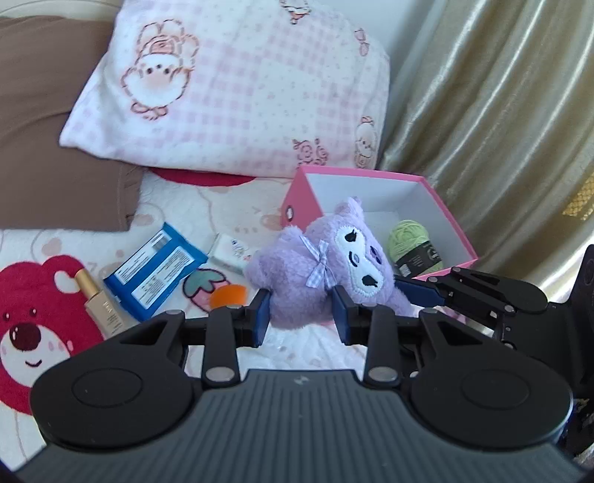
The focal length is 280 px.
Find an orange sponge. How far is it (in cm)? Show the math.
Pixel: (227, 295)
Opposite edges: (209, 298), (248, 293)
Apparent span = sqrt((248 - 209)^2 + (298 - 293)^2) = 39 px
Physical span ≈ 4.8 cm
Depth = focal length * physical span / apparent span = 280 * 4.8 / 39 = 34.5 cm
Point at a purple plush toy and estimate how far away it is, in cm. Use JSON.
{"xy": [327, 268], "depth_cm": 14.9}
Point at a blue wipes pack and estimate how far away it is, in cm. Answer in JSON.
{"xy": [155, 271], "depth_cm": 31.6}
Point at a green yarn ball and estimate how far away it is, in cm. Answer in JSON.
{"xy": [412, 247], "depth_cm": 44.8}
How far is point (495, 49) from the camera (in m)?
0.491
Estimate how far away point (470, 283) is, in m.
0.179
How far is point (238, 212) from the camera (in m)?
0.442
